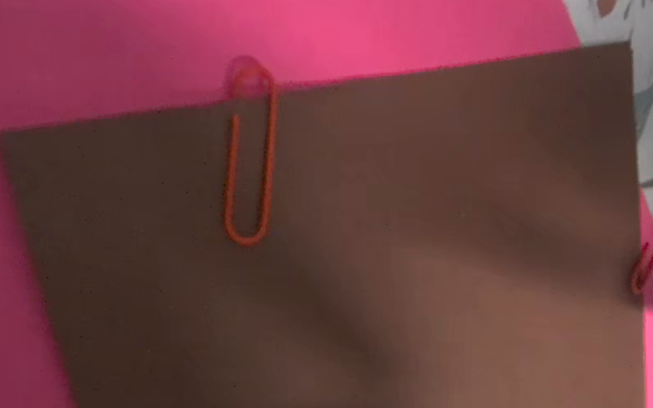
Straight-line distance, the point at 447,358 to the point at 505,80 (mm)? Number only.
62
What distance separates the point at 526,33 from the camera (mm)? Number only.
136
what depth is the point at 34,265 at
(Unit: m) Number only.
0.085
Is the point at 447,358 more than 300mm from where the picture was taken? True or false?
false
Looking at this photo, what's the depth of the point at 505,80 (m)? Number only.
0.133
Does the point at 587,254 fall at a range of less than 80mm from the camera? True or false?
false
